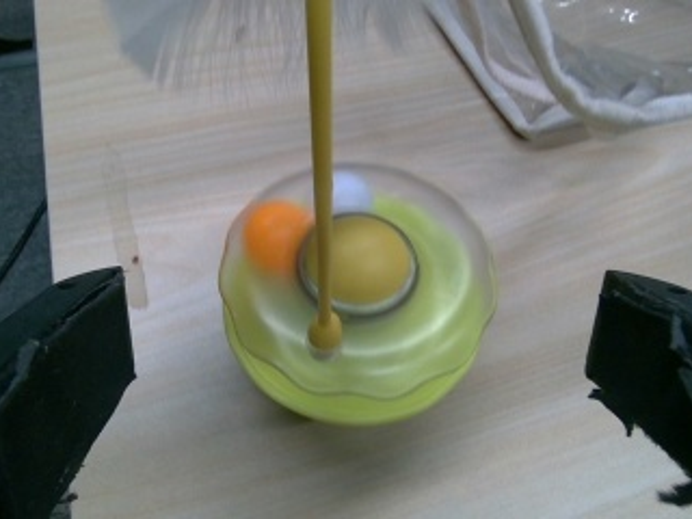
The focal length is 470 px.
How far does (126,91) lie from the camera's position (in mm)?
242

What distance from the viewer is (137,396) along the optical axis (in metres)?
0.17

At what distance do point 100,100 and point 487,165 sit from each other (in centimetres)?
20.4

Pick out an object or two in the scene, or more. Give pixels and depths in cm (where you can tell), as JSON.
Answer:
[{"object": "clear dome", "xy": [357, 293]}, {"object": "toy", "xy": [357, 357], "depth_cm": 13.2}, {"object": "yellow wire", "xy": [321, 163]}, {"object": "orange ball", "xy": [275, 232], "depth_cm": 14.9}, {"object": "table", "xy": [44, 163]}]

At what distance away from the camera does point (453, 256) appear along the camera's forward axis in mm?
149

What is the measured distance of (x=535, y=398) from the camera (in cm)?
19.1

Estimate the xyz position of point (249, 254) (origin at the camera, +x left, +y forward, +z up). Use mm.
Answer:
(30, 146, 2)

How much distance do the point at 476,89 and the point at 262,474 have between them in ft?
0.74

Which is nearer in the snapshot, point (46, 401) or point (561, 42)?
point (46, 401)

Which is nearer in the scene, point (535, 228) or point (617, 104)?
point (617, 104)

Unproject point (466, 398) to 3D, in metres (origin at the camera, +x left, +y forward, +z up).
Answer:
(-0.047, 0.188, -0.055)

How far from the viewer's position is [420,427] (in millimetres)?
181

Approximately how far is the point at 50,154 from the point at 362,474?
205 millimetres

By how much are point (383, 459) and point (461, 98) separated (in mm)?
192

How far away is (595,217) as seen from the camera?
235 mm

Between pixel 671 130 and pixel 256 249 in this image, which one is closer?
pixel 256 249

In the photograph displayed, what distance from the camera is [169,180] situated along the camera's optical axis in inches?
8.66

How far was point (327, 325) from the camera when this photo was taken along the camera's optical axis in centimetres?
12.3
